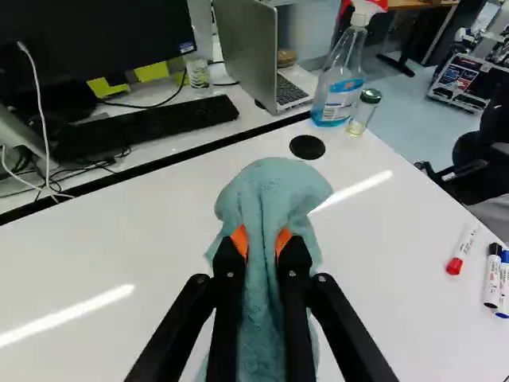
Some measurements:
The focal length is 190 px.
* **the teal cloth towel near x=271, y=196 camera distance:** 14.1 centimeters.
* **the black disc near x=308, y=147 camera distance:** 48.1 centimeters.
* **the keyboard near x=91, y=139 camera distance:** 45.4 centimeters.
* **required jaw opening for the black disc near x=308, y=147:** 8.9 centimeters.
